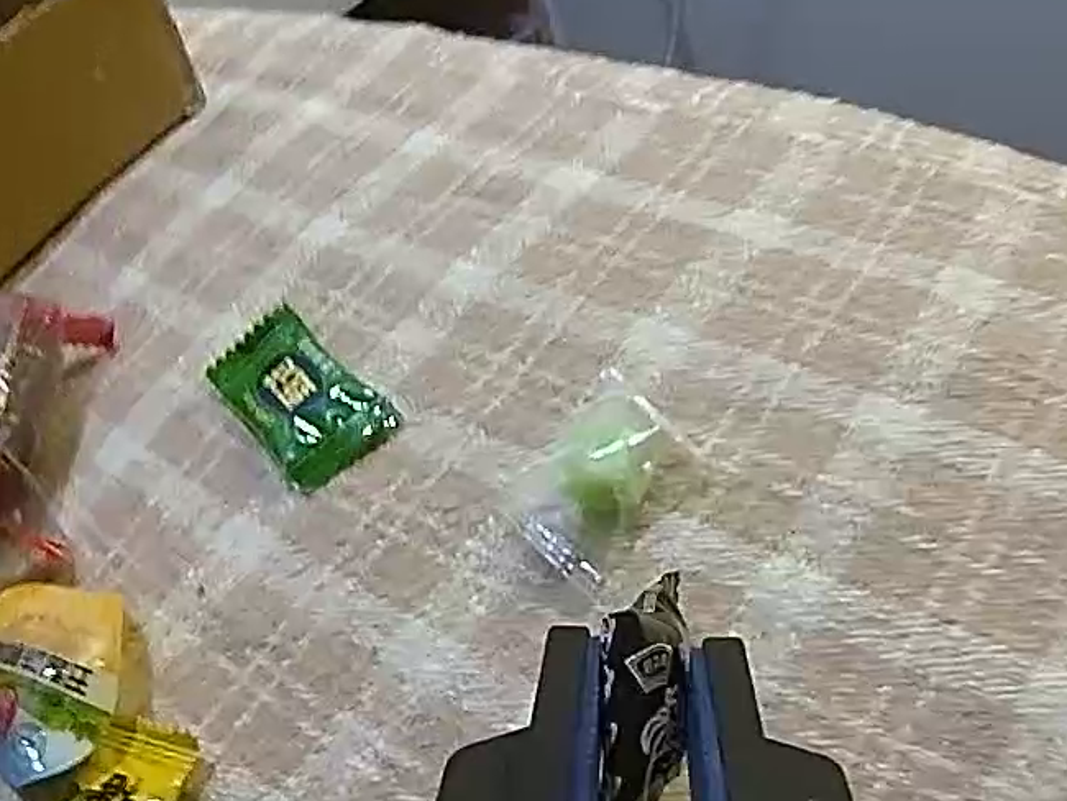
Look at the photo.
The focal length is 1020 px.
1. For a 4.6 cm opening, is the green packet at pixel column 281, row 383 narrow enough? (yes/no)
Yes
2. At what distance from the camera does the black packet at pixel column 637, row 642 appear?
Approximately 13.1 cm.
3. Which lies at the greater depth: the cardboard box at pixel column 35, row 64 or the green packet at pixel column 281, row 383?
The cardboard box is further away.
